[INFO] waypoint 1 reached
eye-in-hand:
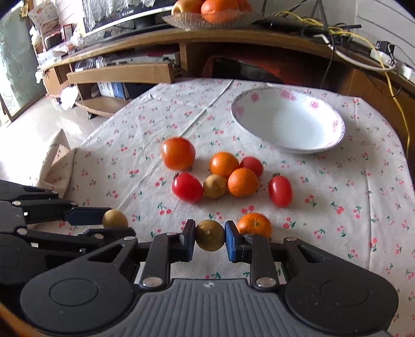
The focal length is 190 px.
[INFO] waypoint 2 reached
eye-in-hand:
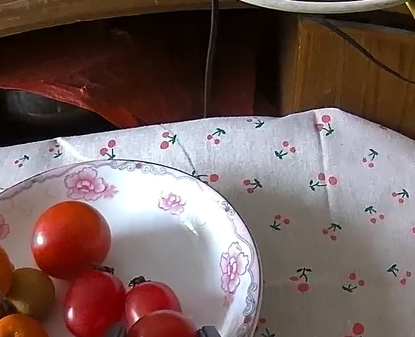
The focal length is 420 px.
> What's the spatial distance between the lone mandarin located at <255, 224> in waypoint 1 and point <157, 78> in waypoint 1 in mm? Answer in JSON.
{"answer_mm": 455}
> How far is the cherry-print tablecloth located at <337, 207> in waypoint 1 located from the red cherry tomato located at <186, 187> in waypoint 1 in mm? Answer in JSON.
{"answer_mm": 177}
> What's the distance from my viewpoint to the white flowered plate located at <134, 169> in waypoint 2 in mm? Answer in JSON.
{"answer_mm": 256}
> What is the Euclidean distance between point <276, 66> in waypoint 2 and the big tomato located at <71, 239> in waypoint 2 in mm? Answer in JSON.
{"answer_mm": 342}
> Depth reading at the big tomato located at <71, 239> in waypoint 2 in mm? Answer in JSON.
{"answer_mm": 204}
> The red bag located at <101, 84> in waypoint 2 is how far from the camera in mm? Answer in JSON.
{"answer_mm": 353}
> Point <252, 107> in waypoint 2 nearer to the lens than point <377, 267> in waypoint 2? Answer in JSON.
{"answer": false}
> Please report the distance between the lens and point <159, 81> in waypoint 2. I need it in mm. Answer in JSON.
{"answer_mm": 386}
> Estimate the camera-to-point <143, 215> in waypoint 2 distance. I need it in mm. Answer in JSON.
{"answer_mm": 249}
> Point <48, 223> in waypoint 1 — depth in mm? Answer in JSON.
{"answer_mm": 205}
